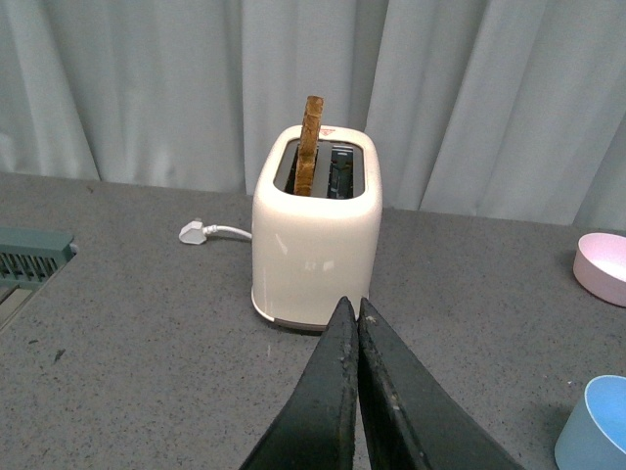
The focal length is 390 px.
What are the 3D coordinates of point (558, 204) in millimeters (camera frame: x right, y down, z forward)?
(415, -62, 652)

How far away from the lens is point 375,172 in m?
0.421

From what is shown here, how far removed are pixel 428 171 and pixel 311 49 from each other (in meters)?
0.266

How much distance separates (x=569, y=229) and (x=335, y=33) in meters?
0.508

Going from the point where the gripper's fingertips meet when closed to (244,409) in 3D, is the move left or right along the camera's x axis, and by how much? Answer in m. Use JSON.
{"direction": "left", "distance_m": 0.074}

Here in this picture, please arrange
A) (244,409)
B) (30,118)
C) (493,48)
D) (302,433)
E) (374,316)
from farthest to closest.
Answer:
(30,118), (493,48), (244,409), (374,316), (302,433)

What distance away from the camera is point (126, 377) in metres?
0.383

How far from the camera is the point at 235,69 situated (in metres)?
0.592

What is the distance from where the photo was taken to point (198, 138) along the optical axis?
2.146ft

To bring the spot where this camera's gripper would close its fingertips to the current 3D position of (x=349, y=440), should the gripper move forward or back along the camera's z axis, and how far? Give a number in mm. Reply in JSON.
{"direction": "back", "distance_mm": 40}

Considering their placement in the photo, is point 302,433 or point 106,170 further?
point 106,170

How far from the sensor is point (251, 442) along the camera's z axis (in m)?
0.339

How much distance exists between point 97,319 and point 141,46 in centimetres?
40.4

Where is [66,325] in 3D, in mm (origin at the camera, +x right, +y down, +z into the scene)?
(-275, 94, 432)

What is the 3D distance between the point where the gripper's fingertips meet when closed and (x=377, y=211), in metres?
0.282

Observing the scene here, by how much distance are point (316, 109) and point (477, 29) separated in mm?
317

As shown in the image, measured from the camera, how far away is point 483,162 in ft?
2.007

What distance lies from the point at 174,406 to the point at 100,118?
519 mm

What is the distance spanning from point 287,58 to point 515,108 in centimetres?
34.4

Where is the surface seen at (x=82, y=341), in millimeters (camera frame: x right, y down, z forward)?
(-247, 108, 416)

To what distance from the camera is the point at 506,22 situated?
1.634ft

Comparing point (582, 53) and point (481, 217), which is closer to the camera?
point (582, 53)

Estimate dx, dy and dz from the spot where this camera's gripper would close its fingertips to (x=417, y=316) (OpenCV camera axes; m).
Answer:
(0.117, 0.074, 0.373)

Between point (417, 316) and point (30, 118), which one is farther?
point (30, 118)

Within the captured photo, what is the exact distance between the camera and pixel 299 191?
373 mm

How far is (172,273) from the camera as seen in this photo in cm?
51.1

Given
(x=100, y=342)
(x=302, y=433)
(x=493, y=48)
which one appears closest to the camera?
(x=302, y=433)
